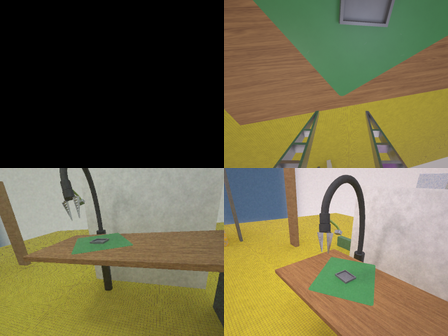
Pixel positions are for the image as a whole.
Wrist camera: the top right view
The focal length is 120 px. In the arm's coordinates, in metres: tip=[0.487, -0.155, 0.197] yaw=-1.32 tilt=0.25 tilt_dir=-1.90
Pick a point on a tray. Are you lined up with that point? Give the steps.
Tray: at (366, 8)
Spot straight below the gripper: (327, 54)
Error right in the picture ≈ 0.080 m
Error up in the picture ≈ 0.088 m
Picture right, in the arm's axes = (cos(yaw), sin(yaw)) = (cos(-1.32), sin(-1.32)) = (0.248, -0.969)
Picture up, in the arm's axes = (-sin(yaw), cos(yaw)) = (0.969, 0.248)
Move = error right × picture right + error up × picture up = 0.080 × (0.248, -0.969) + 0.088 × (0.969, 0.248) = (0.105, -0.056) m
Goal = tip + move = (0.487, -0.155) + (0.105, -0.056) = (0.592, -0.211) m
Distance to move = √(0.105² + (-0.056)²) = 0.119 m
Lined up (within 0.02 m)? 0.119 ≥ 0.02, so no
